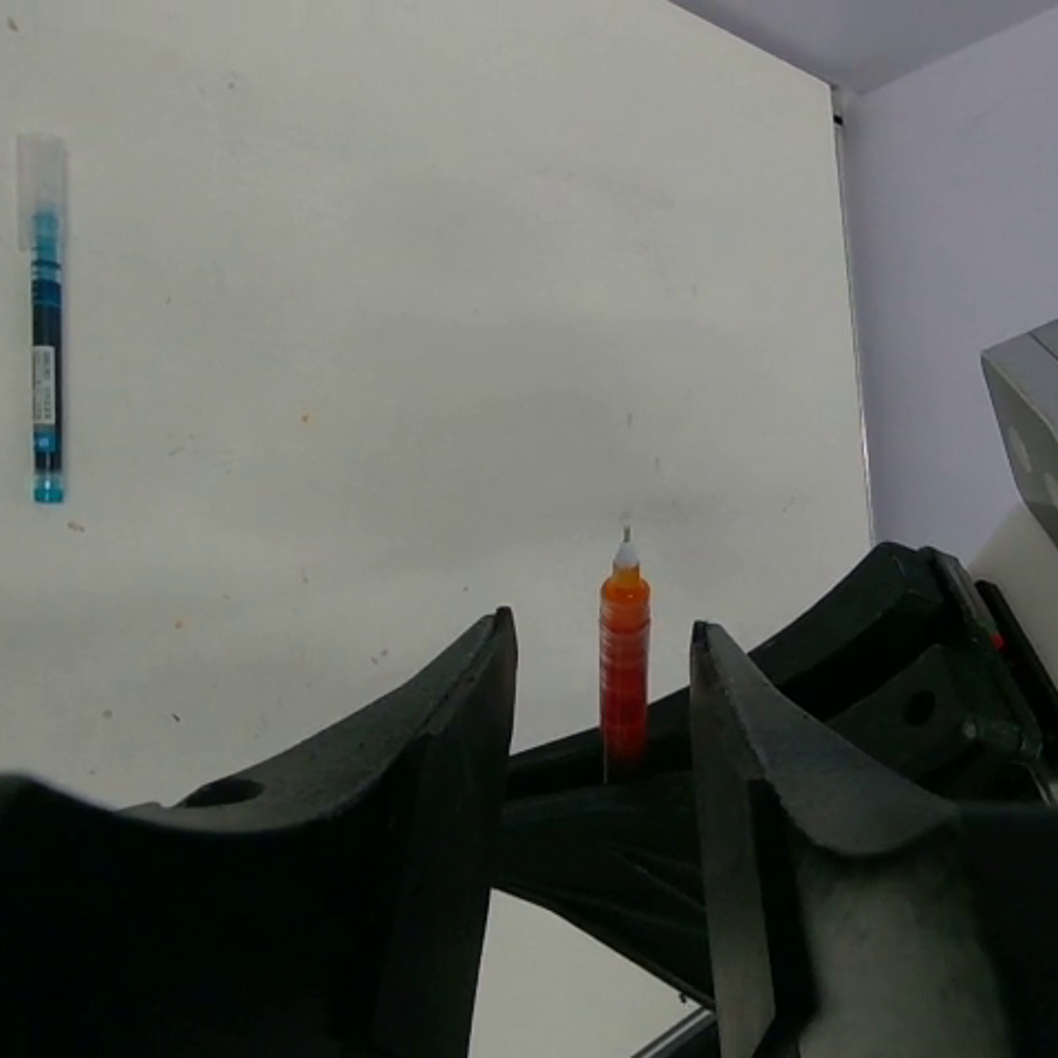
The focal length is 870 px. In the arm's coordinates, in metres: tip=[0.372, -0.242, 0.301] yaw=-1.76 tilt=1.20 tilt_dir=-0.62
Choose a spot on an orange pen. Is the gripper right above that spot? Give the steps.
Orange pen: pixel (624, 618)
Going straight down, the gripper lands at: (111, 636)
Gap right in the picture: about 0.010 m
Gap up in the picture: about 0.004 m
Picture right, in the arm's axes = (cos(yaw), sin(yaw)) = (cos(-1.76), sin(-1.76)) = (-0.188, -0.982)
Picture up, in the arm's axes = (-sin(yaw), cos(yaw)) = (0.982, -0.188)
Move = gap right * picture right + gap up * picture up = 0.010 * (-0.188, -0.982) + 0.004 * (0.982, -0.188) = (0.002, -0.011) m
New position = tip + move = (0.372, -0.242) + (0.002, -0.011) = (0.374, -0.253) m
Length of the move = sqrt(0.002^2 + (-0.011)^2) = 0.011 m
Lined up (within 0.02 m)? 0.011 < 0.02, so yes
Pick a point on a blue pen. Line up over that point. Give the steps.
Blue pen: pixel (40, 153)
Going straight down, the gripper lands at: (111, 636)
Gap right in the picture: about -0.042 m
Gap up in the picture: about 0.187 m
Picture right, in the arm's axes = (cos(yaw), sin(yaw)) = (cos(-1.76), sin(-1.76)) = (-0.188, -0.982)
Picture up, in the arm's axes = (-sin(yaw), cos(yaw)) = (0.982, -0.188)
Move = gap right * picture right + gap up * picture up = -0.042 * (-0.188, -0.982) + 0.187 * (0.982, -0.188) = (0.192, 0.006) m
New position = tip + move = (0.372, -0.242) + (0.192, 0.006) = (0.564, -0.236) m
Length of the move = sqrt(0.192^2 + 0.006^2) = 0.192 m
Lined up before the move (within 0.02 m)? 0.192 >= 0.02, so no
